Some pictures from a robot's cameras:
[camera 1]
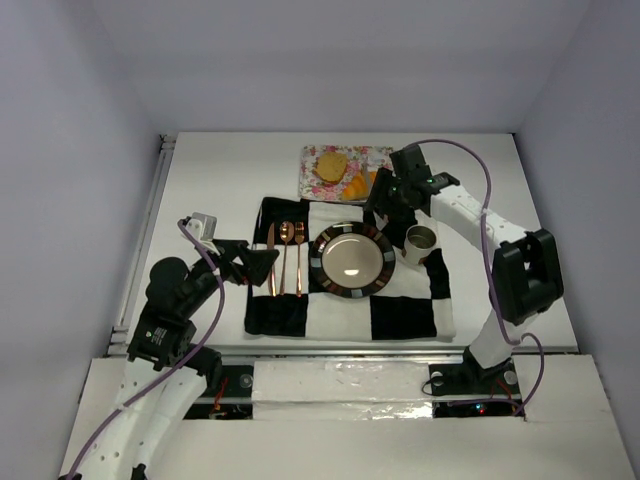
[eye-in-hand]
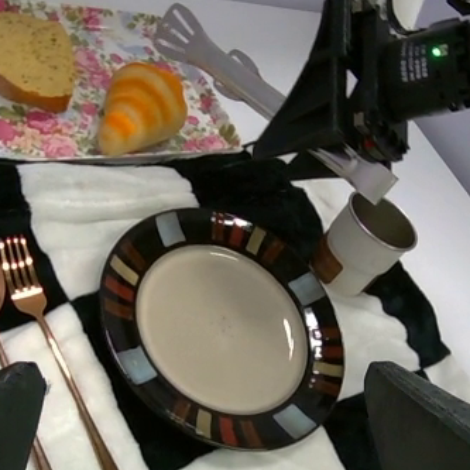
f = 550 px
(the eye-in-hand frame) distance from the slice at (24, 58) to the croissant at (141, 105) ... 114 millimetres
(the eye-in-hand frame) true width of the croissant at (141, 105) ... 85 millimetres
